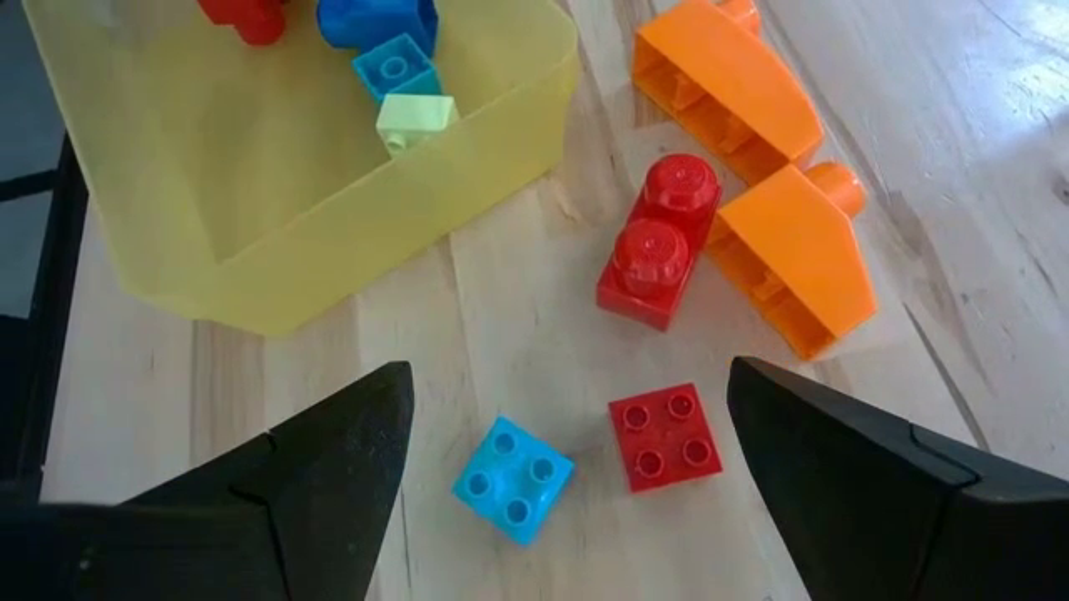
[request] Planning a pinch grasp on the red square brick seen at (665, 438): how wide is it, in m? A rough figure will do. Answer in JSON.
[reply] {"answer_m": 0.03}
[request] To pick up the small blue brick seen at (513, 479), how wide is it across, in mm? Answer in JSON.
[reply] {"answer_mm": 32}
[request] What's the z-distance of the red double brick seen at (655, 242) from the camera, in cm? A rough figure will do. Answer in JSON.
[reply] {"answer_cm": 20}
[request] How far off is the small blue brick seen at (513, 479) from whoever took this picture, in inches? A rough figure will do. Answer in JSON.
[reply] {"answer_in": 7}
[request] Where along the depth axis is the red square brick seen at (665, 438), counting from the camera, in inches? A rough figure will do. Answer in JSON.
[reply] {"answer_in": 7}
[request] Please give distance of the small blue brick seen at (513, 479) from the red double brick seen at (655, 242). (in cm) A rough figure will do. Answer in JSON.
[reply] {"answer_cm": 10}
